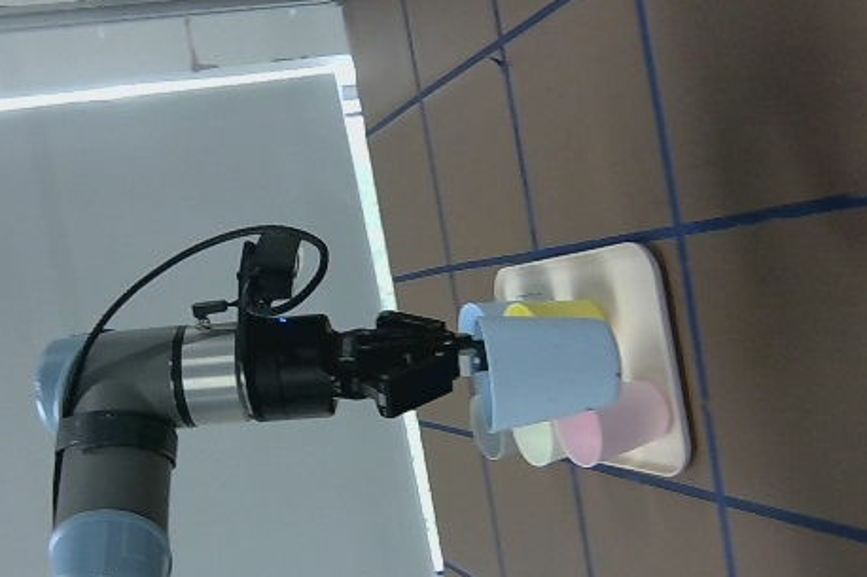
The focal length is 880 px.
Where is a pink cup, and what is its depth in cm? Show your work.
Location: (595, 436)
Endpoints: (565, 448), (663, 399)
Size in the image = √((663 - 565)² + (448 - 399)²) = 110 px
Real size ≈ 10.3 cm
Depth = focal length · real size / size in the image = 880 · 10.3 / 110 = 82.4 cm
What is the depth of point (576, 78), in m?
0.879
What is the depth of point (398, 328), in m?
0.632
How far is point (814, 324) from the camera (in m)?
0.649
